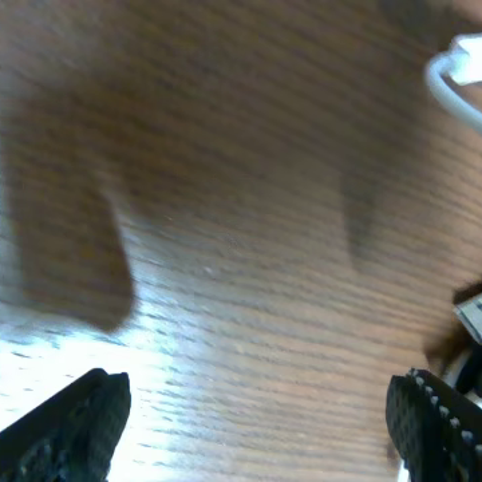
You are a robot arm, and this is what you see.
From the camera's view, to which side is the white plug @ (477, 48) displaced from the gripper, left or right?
right
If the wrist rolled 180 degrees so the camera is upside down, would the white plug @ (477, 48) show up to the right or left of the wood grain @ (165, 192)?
left
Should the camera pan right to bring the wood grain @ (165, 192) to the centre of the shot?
no
